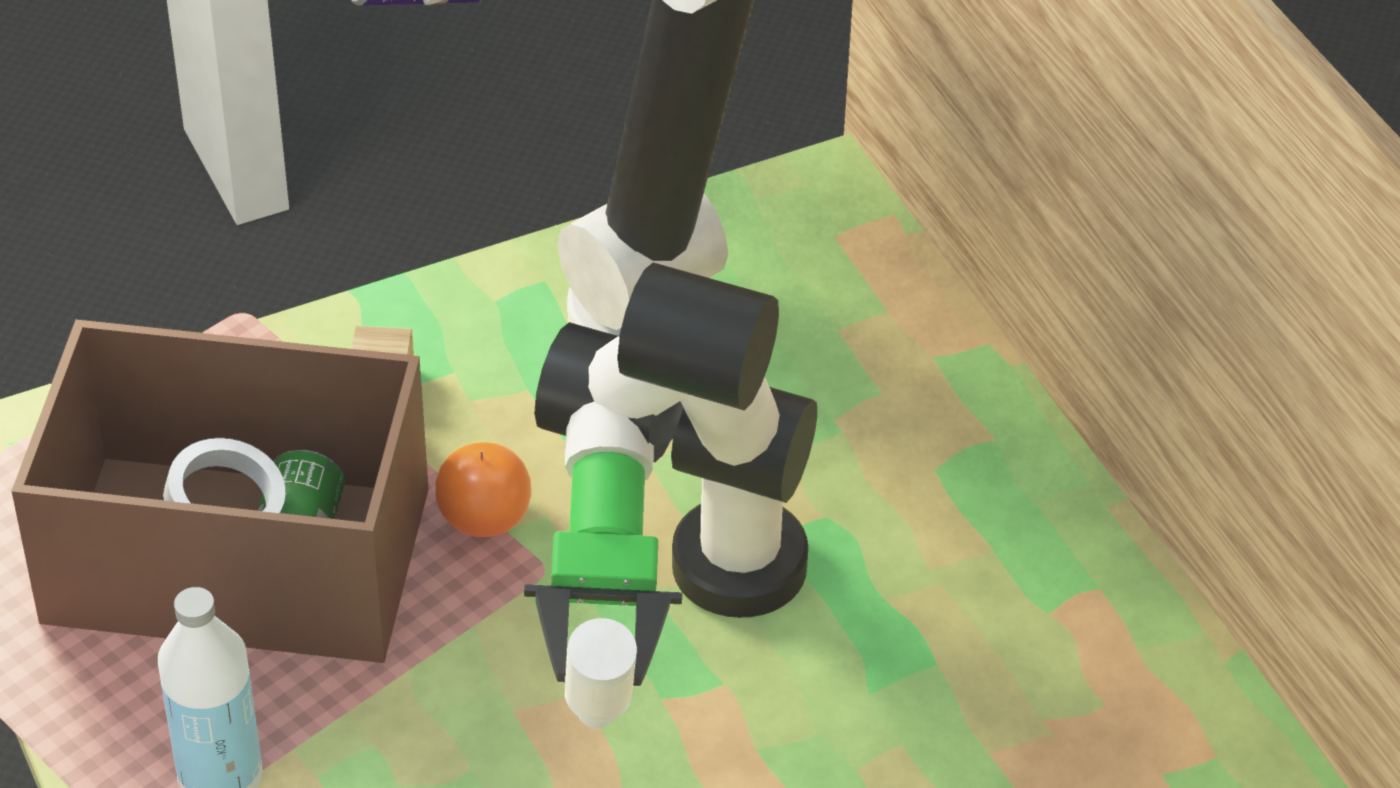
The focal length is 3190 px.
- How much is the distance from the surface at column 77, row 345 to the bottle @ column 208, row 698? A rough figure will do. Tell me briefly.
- It's about 0.4 m.
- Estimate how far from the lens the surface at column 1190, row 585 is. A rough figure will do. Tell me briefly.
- About 2.8 m.
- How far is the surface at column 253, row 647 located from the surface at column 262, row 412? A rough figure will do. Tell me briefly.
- I'd say 0.2 m.
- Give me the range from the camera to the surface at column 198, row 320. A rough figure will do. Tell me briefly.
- Roughly 4.3 m from the viewpoint.
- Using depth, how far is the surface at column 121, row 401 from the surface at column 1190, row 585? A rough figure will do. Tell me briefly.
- Around 0.9 m.
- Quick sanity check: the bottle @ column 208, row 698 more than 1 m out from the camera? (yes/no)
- Yes.
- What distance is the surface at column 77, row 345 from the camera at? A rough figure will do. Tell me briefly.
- Its depth is about 2.7 m.
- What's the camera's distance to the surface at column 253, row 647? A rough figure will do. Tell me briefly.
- 2.7 m, roughly.
